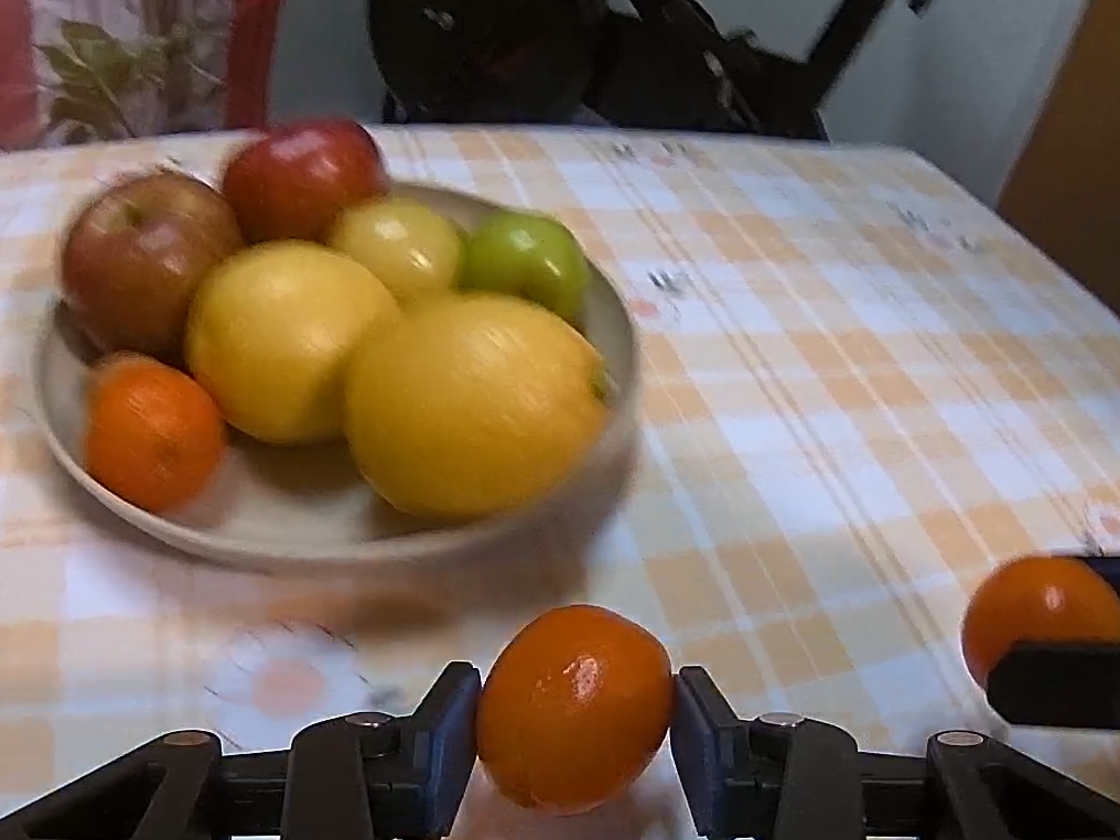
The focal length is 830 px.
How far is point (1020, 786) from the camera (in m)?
0.083
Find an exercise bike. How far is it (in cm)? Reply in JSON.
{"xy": [492, 23], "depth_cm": 119.7}
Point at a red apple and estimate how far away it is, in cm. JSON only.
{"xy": [290, 182], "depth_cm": 25.3}
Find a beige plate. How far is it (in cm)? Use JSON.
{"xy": [271, 505], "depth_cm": 22.0}
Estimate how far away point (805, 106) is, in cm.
106.6
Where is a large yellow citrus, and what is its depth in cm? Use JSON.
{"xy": [474, 406], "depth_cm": 18.2}
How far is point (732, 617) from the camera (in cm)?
22.8
